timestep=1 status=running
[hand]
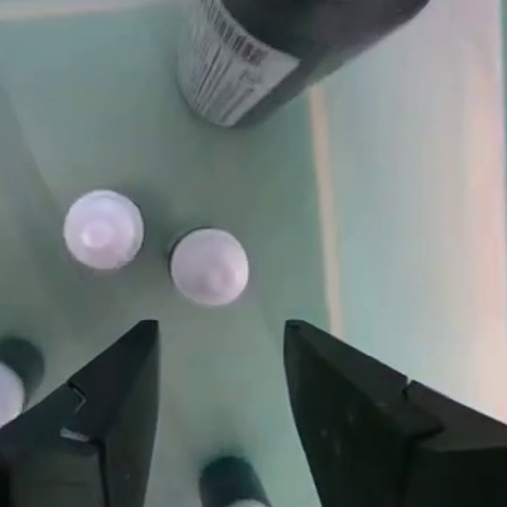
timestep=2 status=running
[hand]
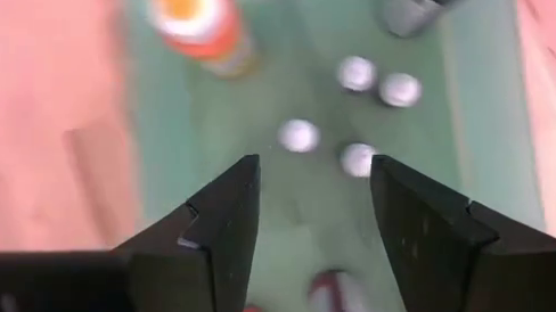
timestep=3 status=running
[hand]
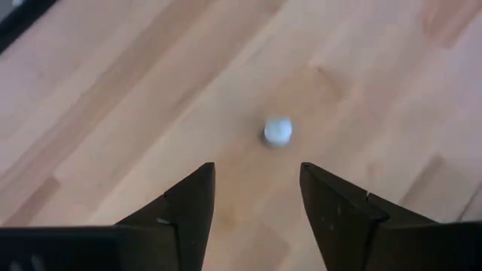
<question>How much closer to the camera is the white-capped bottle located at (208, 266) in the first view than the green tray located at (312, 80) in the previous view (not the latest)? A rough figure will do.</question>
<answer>5in</answer>
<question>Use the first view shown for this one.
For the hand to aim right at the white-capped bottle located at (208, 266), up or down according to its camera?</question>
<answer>Up</answer>
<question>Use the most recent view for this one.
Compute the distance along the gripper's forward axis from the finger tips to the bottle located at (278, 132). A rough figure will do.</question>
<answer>Around 2in</answer>
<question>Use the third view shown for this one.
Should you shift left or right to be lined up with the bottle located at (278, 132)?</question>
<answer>Right</answer>
